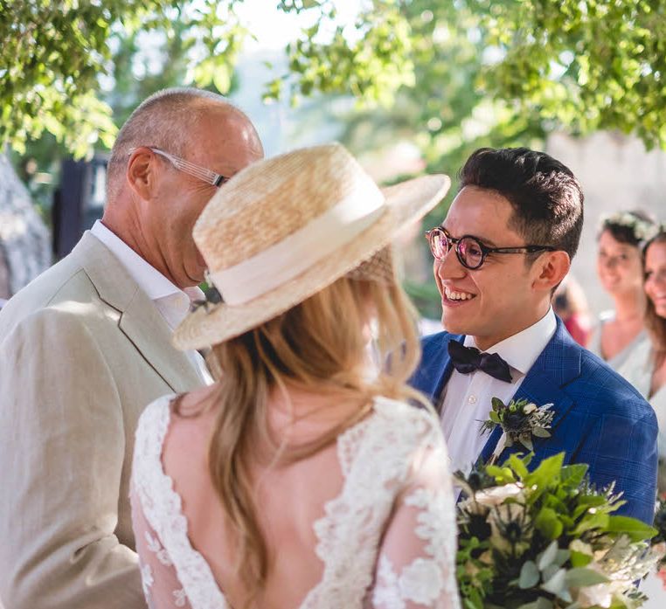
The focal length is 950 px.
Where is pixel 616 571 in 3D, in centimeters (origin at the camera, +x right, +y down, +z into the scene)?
(66, 62, 221)

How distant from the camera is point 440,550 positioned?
1790mm

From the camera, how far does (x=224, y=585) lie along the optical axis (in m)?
1.96

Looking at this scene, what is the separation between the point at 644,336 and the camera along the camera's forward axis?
609 cm

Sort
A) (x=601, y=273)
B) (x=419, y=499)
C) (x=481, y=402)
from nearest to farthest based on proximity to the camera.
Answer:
(x=419, y=499) < (x=481, y=402) < (x=601, y=273)

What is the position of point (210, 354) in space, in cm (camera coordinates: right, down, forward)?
(-28, 11, 216)

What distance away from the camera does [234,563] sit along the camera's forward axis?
1907mm

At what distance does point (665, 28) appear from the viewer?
4250mm

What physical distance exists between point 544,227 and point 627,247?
3.70m

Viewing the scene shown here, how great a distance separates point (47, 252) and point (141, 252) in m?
4.45

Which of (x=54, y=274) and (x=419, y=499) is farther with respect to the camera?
(x=54, y=274)

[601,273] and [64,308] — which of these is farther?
[601,273]

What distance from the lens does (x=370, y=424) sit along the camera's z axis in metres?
1.83

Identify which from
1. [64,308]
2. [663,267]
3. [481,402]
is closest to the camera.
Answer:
[64,308]

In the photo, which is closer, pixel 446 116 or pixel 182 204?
pixel 182 204

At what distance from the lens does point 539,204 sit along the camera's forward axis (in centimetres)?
325

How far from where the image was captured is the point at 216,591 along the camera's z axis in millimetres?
1958

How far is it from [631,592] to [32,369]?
162cm

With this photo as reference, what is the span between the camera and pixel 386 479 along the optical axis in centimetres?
179

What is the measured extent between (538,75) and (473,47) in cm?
1092

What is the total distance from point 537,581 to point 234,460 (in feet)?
2.39

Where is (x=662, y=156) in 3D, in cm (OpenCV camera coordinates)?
(422, -190, 1223)

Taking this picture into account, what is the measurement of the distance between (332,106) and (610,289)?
2599 centimetres
